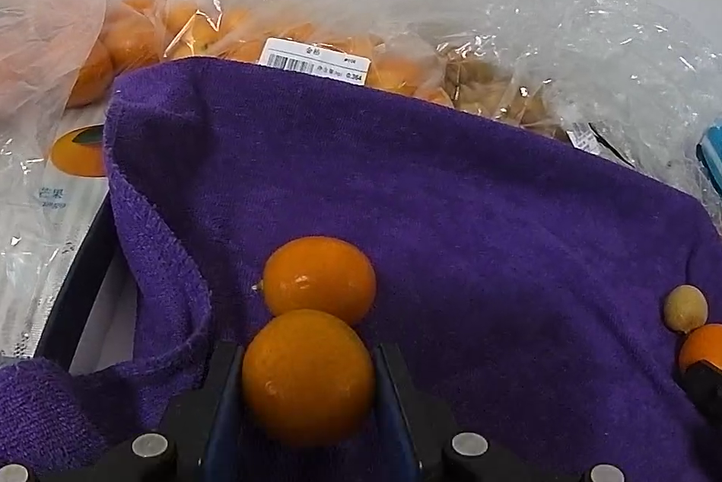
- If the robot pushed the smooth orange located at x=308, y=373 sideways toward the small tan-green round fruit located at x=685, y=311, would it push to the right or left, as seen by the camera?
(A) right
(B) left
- A
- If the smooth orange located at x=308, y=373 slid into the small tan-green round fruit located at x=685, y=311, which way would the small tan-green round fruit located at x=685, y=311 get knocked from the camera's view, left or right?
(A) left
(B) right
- B
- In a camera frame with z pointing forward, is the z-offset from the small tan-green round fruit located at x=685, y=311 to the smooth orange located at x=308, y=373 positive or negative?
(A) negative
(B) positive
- A
